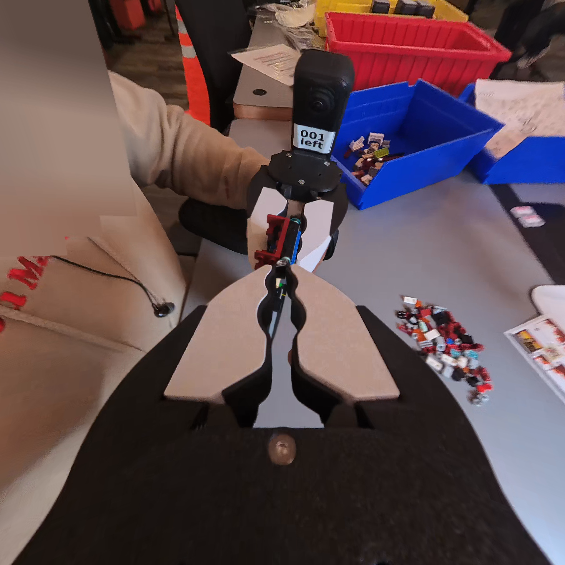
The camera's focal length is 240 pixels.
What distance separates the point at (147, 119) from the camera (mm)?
313 mm.
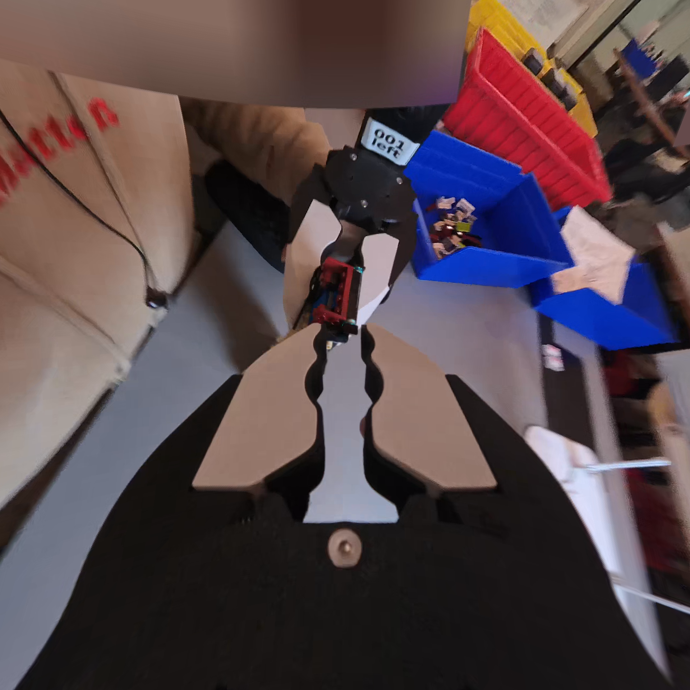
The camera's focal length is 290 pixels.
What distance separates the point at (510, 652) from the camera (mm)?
39 mm.
